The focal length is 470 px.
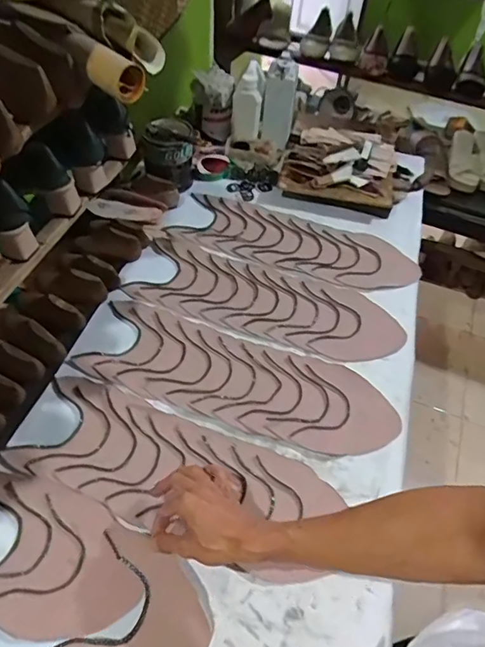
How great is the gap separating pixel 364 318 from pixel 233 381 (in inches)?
11.25

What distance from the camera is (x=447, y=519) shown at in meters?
0.384

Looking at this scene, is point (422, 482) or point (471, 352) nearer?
point (422, 482)

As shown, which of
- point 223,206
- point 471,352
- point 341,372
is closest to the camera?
point 341,372

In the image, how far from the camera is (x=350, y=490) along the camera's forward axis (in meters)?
0.690

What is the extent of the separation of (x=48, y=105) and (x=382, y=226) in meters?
0.746

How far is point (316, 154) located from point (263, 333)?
48.3 centimetres

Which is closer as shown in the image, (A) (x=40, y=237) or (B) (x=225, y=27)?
(A) (x=40, y=237)

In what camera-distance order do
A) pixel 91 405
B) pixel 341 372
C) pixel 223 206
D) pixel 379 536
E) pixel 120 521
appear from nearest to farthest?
pixel 379 536 → pixel 120 521 → pixel 91 405 → pixel 341 372 → pixel 223 206

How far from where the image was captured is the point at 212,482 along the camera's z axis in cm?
59.4

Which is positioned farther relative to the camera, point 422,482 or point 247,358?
point 422,482

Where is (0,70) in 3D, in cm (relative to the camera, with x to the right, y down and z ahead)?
(-33.6, -35.1, 65.4)

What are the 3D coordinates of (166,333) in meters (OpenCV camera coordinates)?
(-0.136, 0.018, 0.838)

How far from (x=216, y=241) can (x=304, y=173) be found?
28.0 cm

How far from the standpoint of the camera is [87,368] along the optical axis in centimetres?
78.2

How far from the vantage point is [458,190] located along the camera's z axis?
1.377 meters

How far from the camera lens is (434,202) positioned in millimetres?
1348

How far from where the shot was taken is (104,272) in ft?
2.834

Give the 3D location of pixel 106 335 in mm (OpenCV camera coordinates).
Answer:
(-239, 22, 827)

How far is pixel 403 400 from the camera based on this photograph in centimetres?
79.0

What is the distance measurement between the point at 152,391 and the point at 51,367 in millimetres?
171

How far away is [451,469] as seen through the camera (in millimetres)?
1560

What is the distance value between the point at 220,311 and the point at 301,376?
197mm
